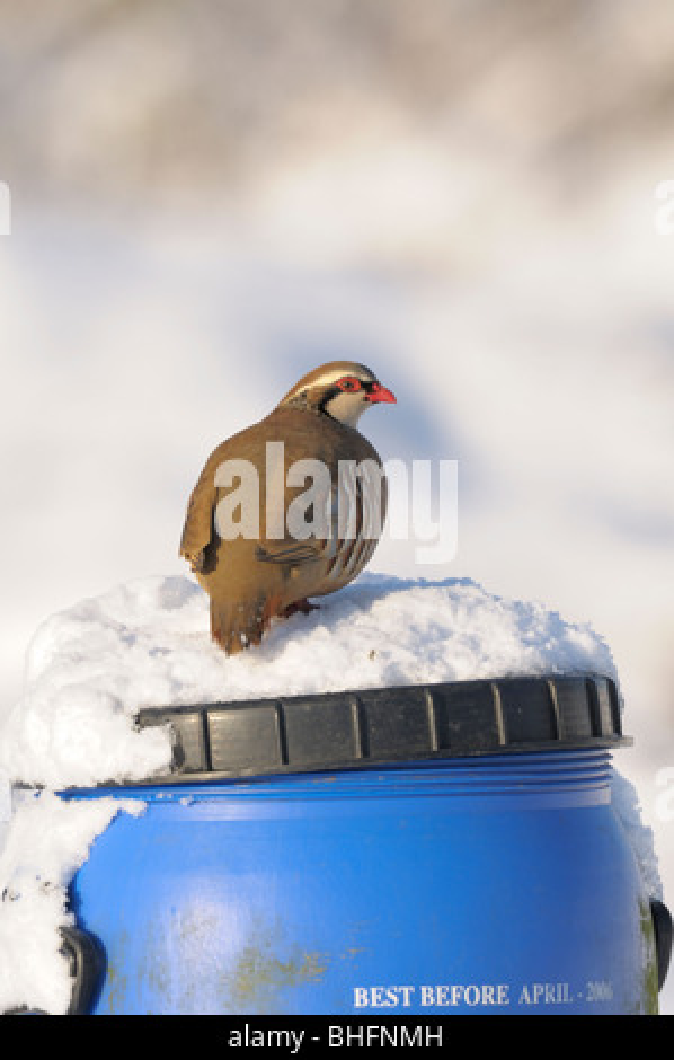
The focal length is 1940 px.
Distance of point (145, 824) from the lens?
1.43 meters
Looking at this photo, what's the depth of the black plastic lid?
1.38 meters
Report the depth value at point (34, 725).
1.48 meters
